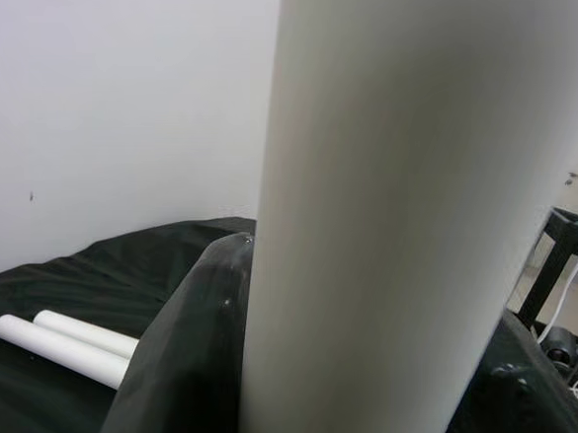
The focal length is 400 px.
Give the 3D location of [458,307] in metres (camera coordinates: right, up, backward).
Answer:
(0.027, -0.014, -0.063)

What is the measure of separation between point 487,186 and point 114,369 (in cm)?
45.6

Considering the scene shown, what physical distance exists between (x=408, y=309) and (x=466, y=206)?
0.058 feet

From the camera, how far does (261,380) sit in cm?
5.9

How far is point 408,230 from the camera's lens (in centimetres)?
5.7

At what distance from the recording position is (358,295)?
0.061 m

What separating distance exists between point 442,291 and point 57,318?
543 mm

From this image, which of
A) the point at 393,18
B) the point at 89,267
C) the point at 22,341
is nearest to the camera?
the point at 393,18

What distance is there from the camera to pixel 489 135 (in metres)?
0.053

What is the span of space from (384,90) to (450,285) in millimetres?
31

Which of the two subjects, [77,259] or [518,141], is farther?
[77,259]

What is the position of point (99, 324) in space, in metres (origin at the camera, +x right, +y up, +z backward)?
(-0.266, -0.153, -0.556)

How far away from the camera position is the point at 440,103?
5.2cm

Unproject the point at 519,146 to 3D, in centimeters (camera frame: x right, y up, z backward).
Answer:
(3.1, 0.9, -5.4)

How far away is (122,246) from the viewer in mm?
727

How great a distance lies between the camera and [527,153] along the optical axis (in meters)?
0.055

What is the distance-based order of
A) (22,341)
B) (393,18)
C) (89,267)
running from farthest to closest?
(89,267) > (22,341) > (393,18)

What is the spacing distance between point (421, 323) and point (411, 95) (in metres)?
0.034

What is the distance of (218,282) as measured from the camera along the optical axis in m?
0.068

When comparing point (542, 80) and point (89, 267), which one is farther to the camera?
point (89, 267)

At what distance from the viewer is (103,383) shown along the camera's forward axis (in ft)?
1.392

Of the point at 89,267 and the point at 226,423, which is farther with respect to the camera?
the point at 89,267
